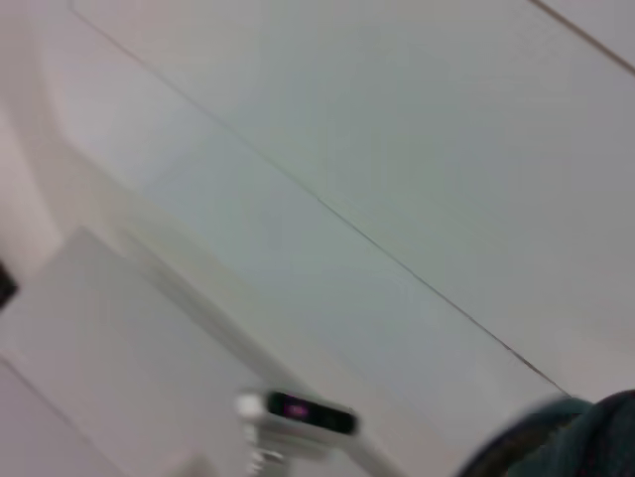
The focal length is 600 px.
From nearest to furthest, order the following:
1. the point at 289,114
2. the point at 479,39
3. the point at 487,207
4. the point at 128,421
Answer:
1. the point at 479,39
2. the point at 487,207
3. the point at 289,114
4. the point at 128,421

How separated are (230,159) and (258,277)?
27.9 cm

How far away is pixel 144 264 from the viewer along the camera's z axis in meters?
1.50

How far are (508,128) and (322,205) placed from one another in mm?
295

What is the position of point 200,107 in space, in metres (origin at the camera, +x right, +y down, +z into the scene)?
(-0.155, -0.167, 0.759)

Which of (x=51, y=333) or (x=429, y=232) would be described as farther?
(x=51, y=333)

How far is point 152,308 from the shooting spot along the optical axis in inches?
58.04

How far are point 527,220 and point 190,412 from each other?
3.587 ft

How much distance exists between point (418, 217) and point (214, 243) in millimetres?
501

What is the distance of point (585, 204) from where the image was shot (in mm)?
492

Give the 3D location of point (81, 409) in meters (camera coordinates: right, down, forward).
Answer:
(-0.573, 0.400, 1.434)

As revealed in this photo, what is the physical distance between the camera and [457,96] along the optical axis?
49.9 centimetres

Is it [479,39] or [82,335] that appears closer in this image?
[479,39]

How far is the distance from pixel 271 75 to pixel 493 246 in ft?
0.94

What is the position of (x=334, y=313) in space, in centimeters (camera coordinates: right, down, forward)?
(1.6, 11.2, 92.1)

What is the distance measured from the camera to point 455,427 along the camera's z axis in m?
0.92

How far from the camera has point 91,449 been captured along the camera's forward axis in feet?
4.64

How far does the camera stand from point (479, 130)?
508mm

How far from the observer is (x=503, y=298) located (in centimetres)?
63.9

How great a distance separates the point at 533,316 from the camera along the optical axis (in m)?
0.63

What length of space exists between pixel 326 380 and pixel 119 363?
0.58m

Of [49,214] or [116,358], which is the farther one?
[49,214]

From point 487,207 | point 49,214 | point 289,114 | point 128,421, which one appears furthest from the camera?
point 49,214
